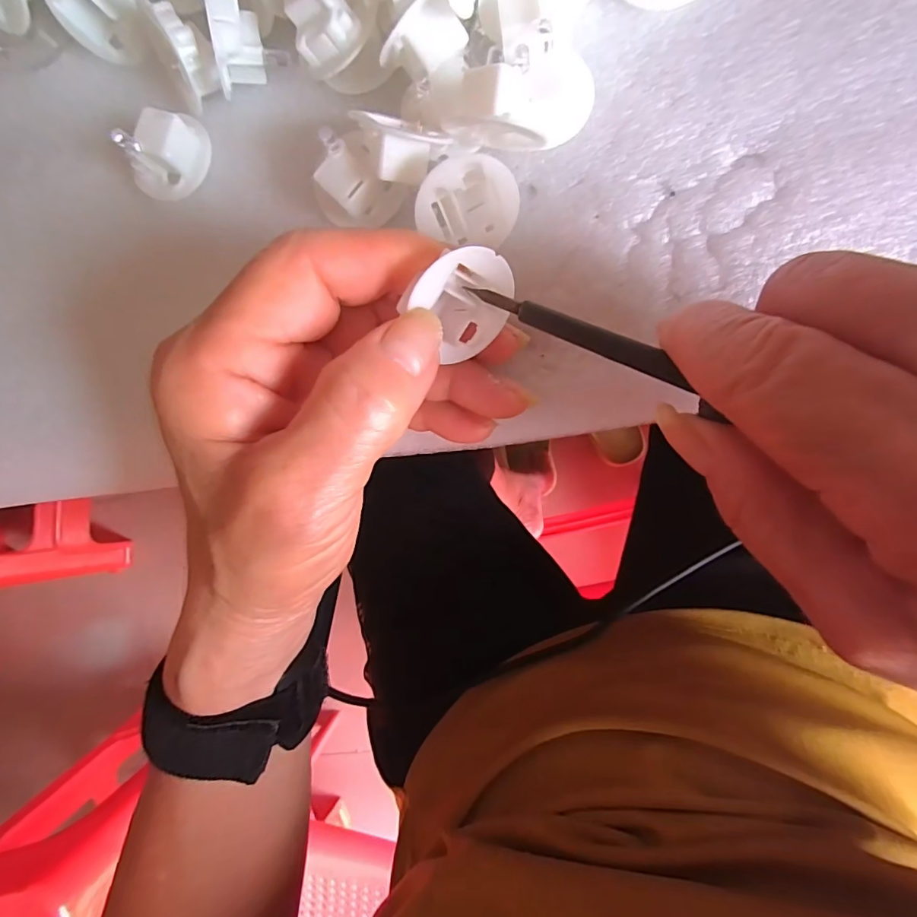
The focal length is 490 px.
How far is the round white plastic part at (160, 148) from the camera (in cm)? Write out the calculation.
Opposite edges: (143, 108), (191, 194)
Physical size ≈ 3.5 cm
Size in the image = √((191 - 143)² + (194 - 108)²) = 98 px
Depth = focal length · physical size / size in the image = 490 · 3.5 / 98 = 17.5 cm
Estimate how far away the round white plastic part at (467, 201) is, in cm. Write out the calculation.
Opposite edges: (414, 203), (519, 203)
Physical size ≈ 3.3 cm
Size in the image = 519 - 414 = 105 px
Depth = focal length · physical size / size in the image = 490 · 3.3 / 105 = 15.4 cm
